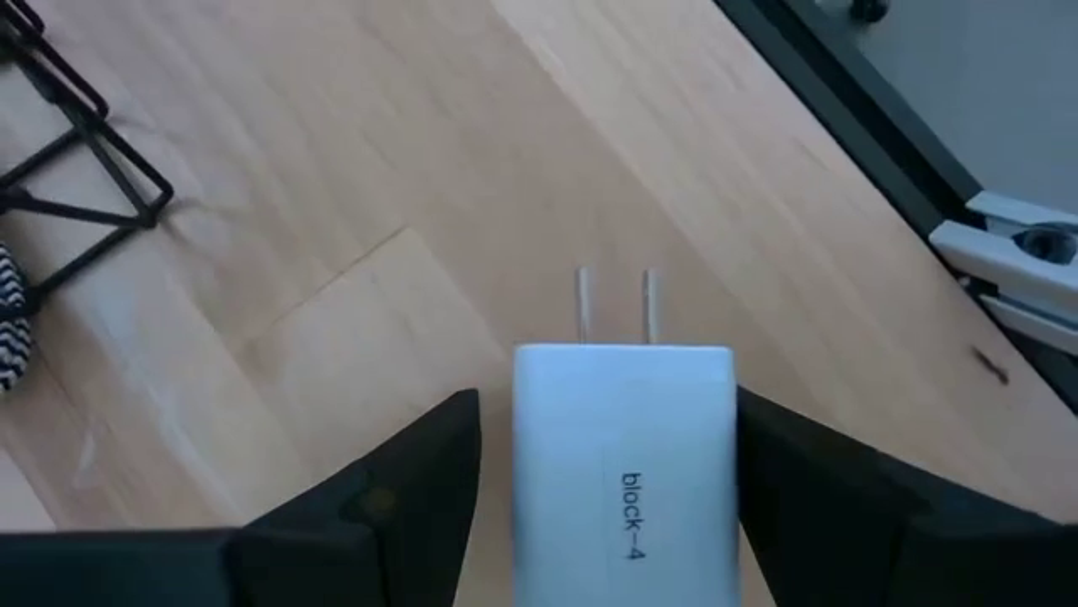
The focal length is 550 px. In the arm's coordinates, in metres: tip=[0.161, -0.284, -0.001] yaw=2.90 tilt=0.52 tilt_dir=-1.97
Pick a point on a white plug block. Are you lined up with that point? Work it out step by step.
White plug block: pixel (624, 407)
Going straight down, the gripper lands at: (593, 403)
Error right in the image ≈ 0.001 m
Error up in the image ≈ -0.001 m
Image right, in the arm's axes = (cos(yaw), sin(yaw)) = (cos(2.90), sin(2.90)) = (-0.971, 0.239)
Image up, in the arm's axes = (-sin(yaw), cos(yaw)) = (-0.239, -0.971)
Move = error right * image right + error up * image up = 0.001 * (-0.971, 0.239) + (-0.001) * (-0.239, -0.971) = (-0.001, 0.001) m
Goal = tip + move = (0.161, -0.284) + (-0.001, 0.001) = (0.160, -0.283) m
Length of the move = sqrt((-0.001)^2 + 0.001^2) = 0.001 m
Lined up (within 0.02 m)? 0.001 < 0.02, so yes
